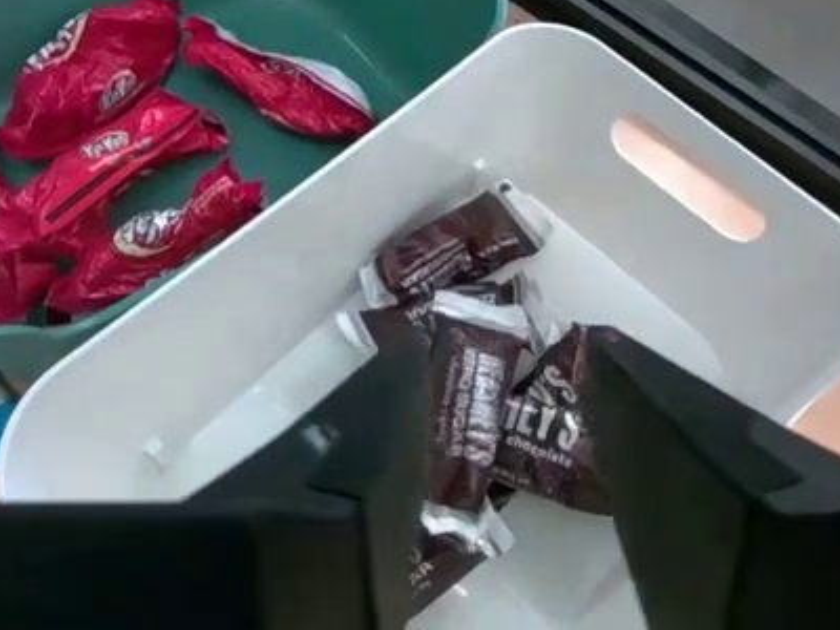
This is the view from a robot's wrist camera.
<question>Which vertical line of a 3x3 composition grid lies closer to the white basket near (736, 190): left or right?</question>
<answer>Right</answer>
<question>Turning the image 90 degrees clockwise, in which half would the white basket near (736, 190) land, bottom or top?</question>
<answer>Bottom</answer>
